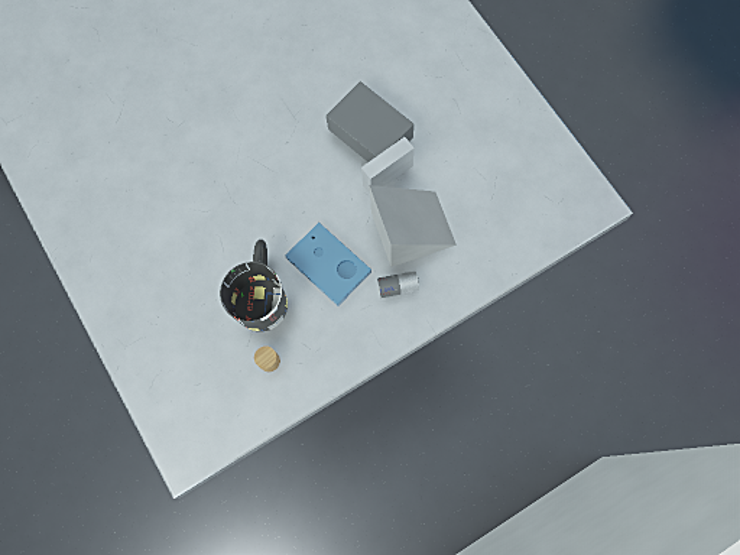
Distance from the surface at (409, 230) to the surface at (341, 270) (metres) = 0.11
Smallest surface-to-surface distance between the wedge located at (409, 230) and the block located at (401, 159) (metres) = 0.02
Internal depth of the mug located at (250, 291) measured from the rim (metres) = 0.07
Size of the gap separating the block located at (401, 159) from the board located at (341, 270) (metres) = 0.08
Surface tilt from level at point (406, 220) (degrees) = 46
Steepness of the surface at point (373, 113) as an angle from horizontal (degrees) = 0
